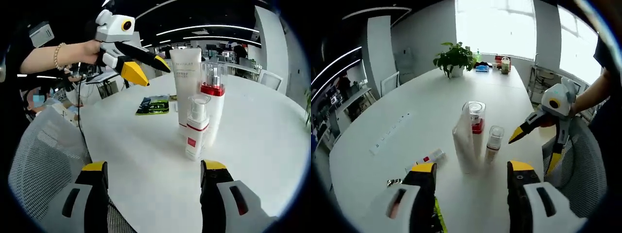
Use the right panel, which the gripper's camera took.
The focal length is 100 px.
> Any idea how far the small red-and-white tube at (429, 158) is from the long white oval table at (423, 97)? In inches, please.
approx. 17.9 inches
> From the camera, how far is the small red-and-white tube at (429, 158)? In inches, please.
approx. 9.5 inches
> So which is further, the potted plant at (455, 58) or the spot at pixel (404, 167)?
the potted plant at (455, 58)
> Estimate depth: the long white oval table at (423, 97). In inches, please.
approx. 23.2 inches
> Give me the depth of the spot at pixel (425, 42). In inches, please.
approx. 79.4 inches
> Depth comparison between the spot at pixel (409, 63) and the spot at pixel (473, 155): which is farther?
the spot at pixel (409, 63)
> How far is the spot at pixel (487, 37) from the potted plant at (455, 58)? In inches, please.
approx. 65.2 inches
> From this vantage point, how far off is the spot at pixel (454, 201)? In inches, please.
approx. 6.8 inches
